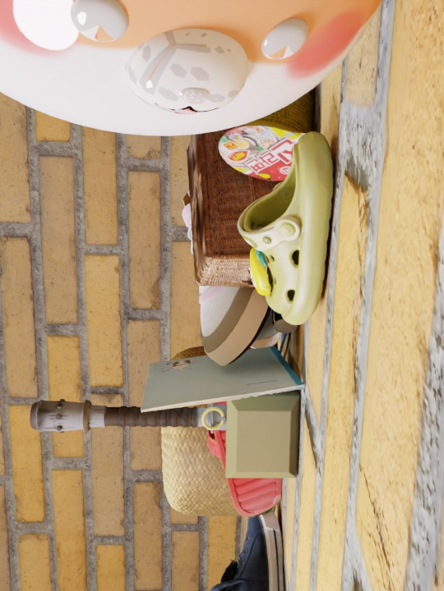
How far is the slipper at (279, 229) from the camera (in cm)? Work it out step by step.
Opposite edges: (310, 132), (290, 325)
True size across the view ~ 17.5 cm
Size in pixels = sqrt((310 - 290)**2 + (325 - 132)**2) = 194 px
Focal length ~ 750 px
Depth = focal length * true size / size in pixels = 750 * 17.5 / 194 = 67.7 cm
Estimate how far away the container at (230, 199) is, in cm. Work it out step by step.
Opposite edges: (223, 131), (231, 286)
True size across the view ~ 17.8 cm
Size in pixels = sqrt((231 - 223)**2 + (286 - 131)**2) = 155 px
Depth = focal length * true size / size in pixels = 750 * 17.8 / 155 = 86.1 cm
